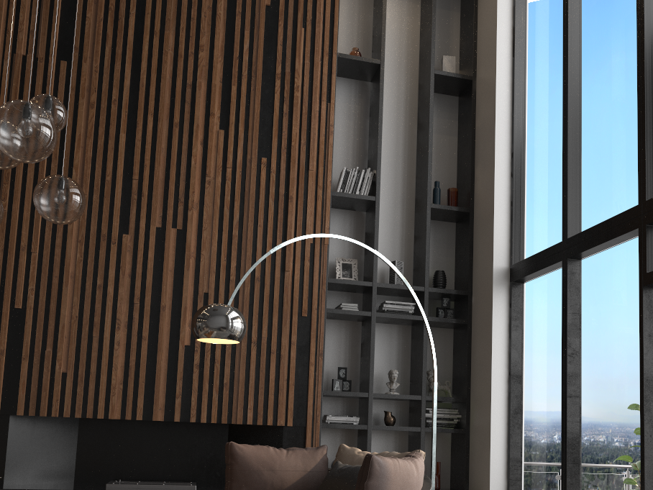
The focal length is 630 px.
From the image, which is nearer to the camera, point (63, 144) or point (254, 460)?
point (254, 460)

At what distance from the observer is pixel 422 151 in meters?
6.48

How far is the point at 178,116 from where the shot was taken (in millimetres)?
5671

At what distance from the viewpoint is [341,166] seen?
644cm

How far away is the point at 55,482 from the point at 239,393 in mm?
1686

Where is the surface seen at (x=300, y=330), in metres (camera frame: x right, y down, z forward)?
(-0.23, 0.74, 5.43)

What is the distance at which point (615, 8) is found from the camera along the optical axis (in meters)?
4.93

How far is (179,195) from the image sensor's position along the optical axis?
551 cm

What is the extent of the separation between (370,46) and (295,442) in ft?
13.4

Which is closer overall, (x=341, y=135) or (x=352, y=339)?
(x=352, y=339)

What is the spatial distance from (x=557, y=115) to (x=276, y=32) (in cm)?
259

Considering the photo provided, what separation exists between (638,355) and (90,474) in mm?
4396

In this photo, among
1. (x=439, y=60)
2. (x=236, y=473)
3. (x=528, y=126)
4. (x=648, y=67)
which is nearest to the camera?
(x=236, y=473)

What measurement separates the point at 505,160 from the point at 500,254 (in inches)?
34.7

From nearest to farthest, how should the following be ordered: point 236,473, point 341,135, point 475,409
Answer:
1. point 236,473
2. point 475,409
3. point 341,135

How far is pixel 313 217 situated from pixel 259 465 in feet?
7.96

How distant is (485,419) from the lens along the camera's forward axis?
5.39 m

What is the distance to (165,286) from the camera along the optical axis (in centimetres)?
526

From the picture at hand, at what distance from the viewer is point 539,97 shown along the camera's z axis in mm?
5863

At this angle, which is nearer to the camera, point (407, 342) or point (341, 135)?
point (407, 342)

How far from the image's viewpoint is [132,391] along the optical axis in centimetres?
499

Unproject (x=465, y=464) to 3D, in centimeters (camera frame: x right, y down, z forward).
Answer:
(129, 201, 556)

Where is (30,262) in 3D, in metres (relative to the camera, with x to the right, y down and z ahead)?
(-2.36, 0.14, 5.12)
